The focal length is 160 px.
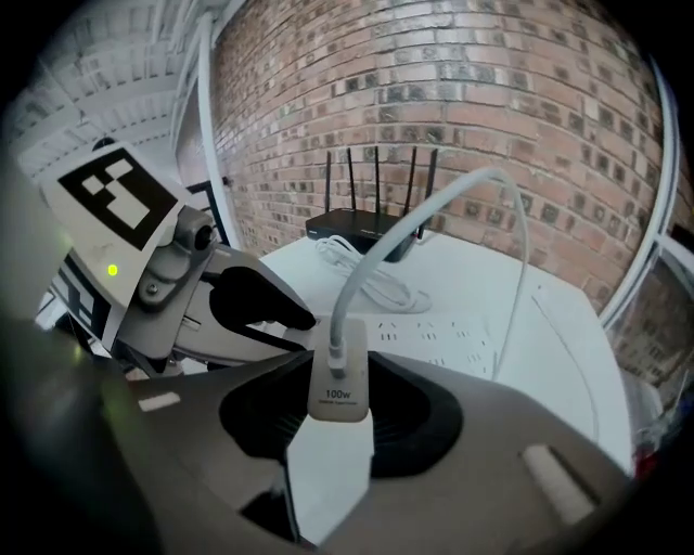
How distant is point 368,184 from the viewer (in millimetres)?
506

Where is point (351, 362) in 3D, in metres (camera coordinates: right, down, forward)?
(0.003, 0.051, 0.086)

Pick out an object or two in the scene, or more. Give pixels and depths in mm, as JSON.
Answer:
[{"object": "white charger block", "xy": [339, 404], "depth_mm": 71}]

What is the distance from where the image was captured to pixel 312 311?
22.1 cm

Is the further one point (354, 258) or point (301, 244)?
point (301, 244)

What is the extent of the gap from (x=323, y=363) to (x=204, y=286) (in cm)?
9.2

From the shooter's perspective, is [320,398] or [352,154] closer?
[320,398]

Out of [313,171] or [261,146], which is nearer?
[313,171]

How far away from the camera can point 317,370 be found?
0.08m

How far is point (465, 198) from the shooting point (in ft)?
1.17

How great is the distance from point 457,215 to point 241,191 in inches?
54.24

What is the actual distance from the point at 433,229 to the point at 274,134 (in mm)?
820

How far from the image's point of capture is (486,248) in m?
0.37

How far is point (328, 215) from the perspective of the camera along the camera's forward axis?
43.4 centimetres

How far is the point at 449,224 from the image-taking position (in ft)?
1.36

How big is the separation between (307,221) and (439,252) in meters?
0.33

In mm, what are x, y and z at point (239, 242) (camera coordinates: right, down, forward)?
(-966, -267, 1313)

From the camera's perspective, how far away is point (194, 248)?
8.3 cm
